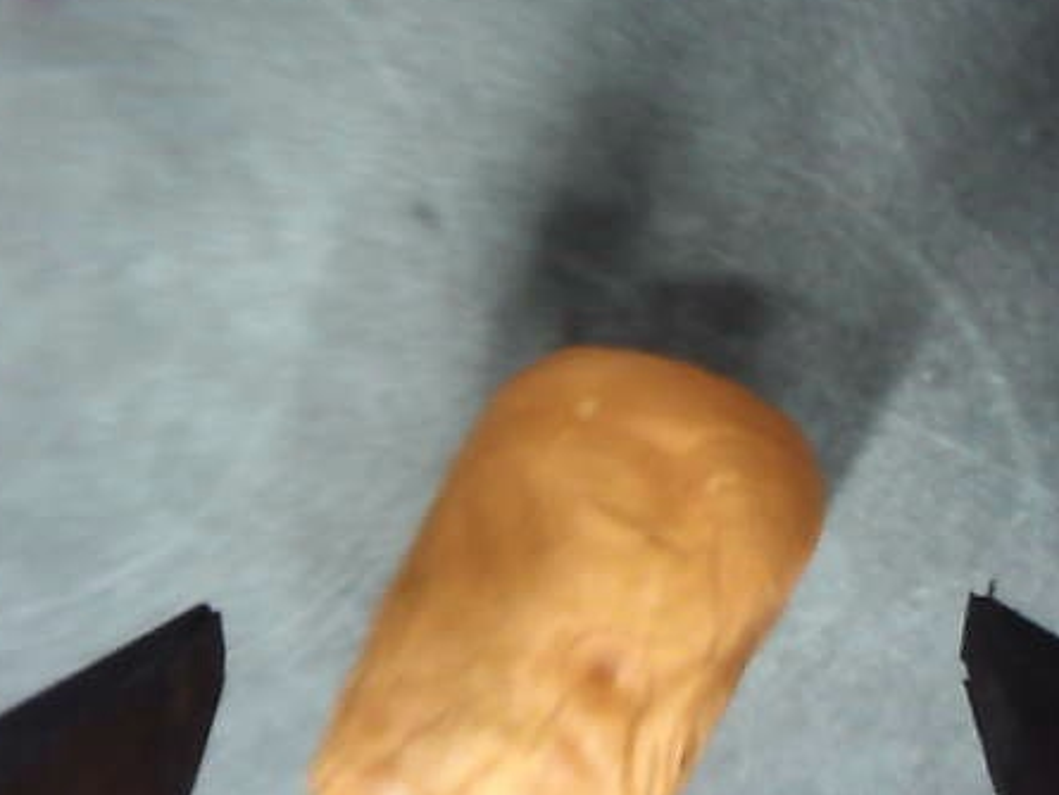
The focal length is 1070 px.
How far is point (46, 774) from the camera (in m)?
0.09
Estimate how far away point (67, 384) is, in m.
0.18
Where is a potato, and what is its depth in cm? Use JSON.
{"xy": [569, 634], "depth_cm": 12.4}
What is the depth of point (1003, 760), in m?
0.11
